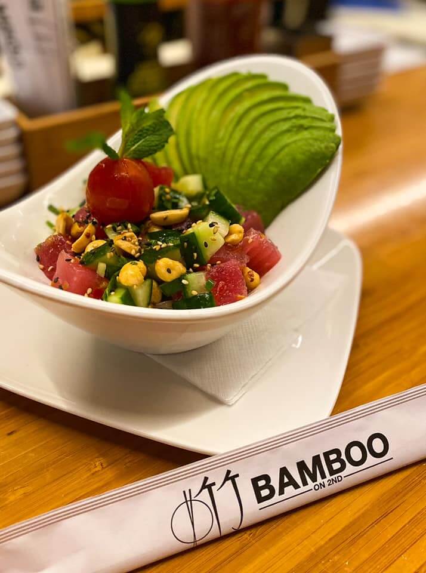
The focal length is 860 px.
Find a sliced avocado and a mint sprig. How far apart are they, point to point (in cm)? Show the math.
Sliced avocado: pixel (259, 121), depth ≈ 44.2 cm
Mint sprig: pixel (133, 132), depth ≈ 38.2 cm
Gap in the image plane ≈ 6.1 cm
Depth gap = 44.2 - 38.2 = 6.0 cm
Distance = √(gap in the image plane² + depth gap²) = √(6.1² + 6.0²) = 8.6 cm
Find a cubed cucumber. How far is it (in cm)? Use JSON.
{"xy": [200, 244], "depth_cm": 37.1}
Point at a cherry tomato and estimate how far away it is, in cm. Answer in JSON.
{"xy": [119, 191], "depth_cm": 37.1}
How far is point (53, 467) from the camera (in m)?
0.35
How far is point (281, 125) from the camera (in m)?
0.43
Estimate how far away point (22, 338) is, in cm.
39.5
